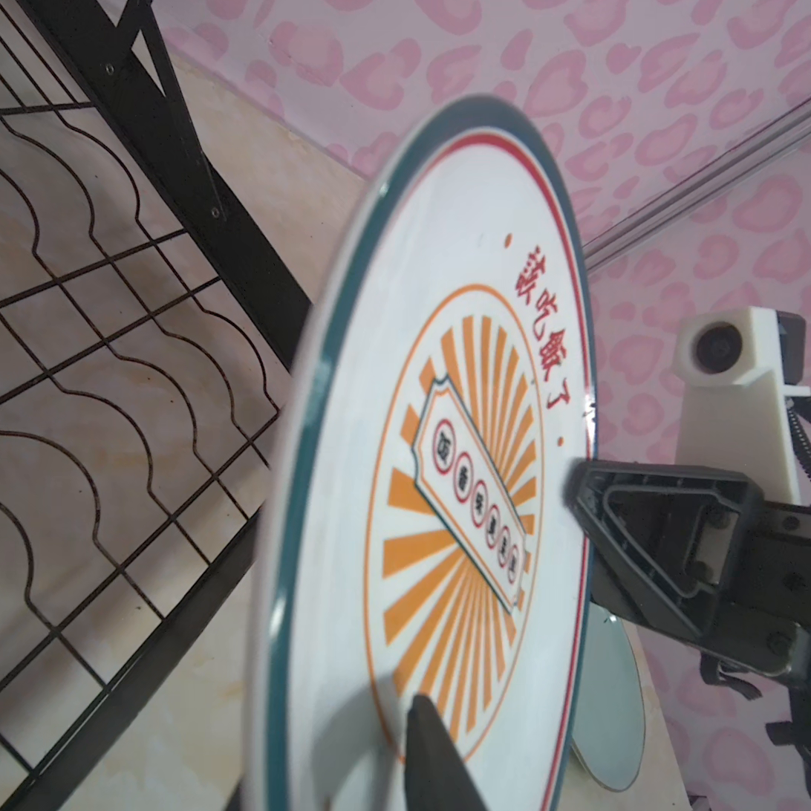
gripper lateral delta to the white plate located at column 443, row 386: Right 2 centimetres
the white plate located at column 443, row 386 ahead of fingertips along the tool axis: 4 centimetres
